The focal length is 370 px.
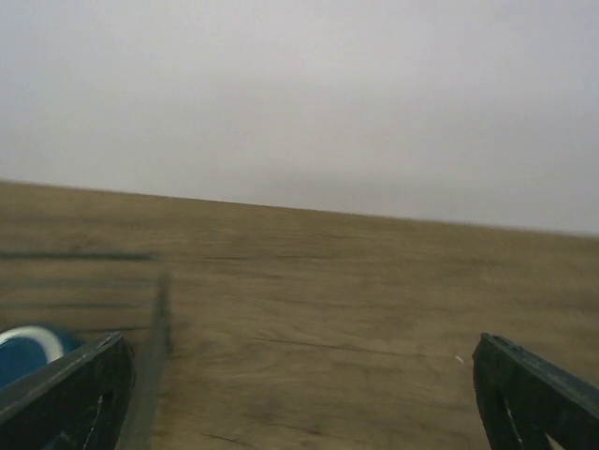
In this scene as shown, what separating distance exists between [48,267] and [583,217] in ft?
1.998

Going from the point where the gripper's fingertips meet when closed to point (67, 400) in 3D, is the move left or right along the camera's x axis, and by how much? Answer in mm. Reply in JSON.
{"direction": "left", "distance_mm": 46}

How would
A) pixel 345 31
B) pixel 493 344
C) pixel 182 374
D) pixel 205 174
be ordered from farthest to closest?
pixel 205 174, pixel 182 374, pixel 345 31, pixel 493 344

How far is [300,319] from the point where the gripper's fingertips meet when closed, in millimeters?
280

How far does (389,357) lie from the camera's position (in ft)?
1.127

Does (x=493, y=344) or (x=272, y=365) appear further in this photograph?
(x=272, y=365)

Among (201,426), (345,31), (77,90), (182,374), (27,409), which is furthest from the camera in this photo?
(77,90)

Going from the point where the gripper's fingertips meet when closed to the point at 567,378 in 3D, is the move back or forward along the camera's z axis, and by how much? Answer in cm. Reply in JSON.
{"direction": "back", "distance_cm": 2.7}

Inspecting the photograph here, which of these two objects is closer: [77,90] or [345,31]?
[345,31]

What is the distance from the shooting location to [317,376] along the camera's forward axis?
33.4 centimetres

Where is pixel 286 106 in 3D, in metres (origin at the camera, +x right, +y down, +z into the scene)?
(-0.010, -0.112, 0.344)

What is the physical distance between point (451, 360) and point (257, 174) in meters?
0.278

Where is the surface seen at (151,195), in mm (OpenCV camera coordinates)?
(-191, -38, 474)

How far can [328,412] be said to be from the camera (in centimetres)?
31.5

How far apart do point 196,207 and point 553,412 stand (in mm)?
434

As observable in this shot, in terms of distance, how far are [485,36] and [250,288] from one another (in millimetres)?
308

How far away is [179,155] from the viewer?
0.412 meters

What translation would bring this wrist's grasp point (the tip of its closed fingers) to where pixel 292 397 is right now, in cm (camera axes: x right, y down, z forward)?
(-0.6, 11.9, 22.8)

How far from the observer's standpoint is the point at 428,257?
41.1 cm

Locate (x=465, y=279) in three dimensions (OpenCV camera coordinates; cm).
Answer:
(18.2, 5.9, 39.3)

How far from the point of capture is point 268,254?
416 mm

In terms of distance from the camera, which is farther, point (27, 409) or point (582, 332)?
point (582, 332)

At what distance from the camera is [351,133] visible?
1.185 ft

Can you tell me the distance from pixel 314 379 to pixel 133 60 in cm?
33.1

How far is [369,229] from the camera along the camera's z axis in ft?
1.432

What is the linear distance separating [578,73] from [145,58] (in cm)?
36.2

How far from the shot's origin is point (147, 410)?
31.8 cm
